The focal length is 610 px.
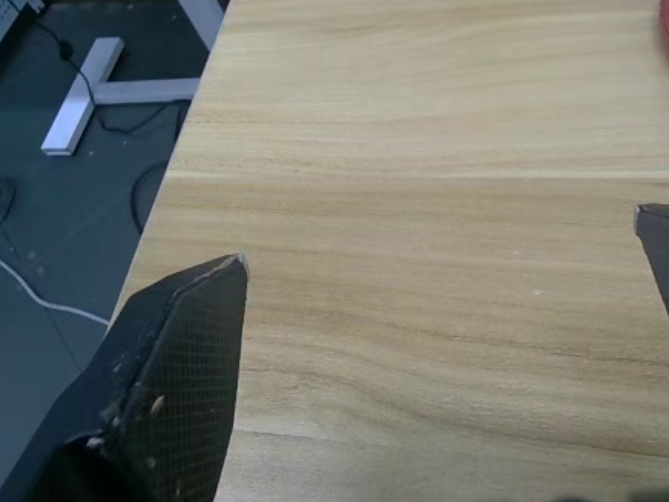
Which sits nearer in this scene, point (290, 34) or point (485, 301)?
point (485, 301)

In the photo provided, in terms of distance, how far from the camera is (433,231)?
0.180 meters

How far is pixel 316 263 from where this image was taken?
0.608 ft

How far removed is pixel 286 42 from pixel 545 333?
6.06 inches

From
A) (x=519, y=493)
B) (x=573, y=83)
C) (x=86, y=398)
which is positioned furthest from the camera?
(x=573, y=83)

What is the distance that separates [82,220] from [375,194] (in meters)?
1.099

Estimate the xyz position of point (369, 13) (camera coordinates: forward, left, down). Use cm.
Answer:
(23.6, -1.4, -9.5)

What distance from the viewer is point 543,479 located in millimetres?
140

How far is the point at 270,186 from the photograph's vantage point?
20.6 centimetres

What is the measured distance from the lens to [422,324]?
0.166 m

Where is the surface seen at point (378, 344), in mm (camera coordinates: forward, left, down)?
(167, -12, 25)

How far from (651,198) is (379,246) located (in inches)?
3.18

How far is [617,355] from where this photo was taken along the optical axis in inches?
5.83

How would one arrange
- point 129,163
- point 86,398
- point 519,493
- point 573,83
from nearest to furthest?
point 86,398
point 519,493
point 573,83
point 129,163

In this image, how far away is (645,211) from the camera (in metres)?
0.110

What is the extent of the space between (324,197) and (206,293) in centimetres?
11.0

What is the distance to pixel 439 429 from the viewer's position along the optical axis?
15.2 centimetres

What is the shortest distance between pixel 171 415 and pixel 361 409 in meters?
0.092

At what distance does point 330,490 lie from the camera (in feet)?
0.500

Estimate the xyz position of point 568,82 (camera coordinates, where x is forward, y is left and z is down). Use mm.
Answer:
(194, -79, -57)

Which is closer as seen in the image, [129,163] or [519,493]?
[519,493]

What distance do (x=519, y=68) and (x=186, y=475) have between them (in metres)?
0.176

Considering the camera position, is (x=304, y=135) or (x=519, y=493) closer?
(x=519, y=493)
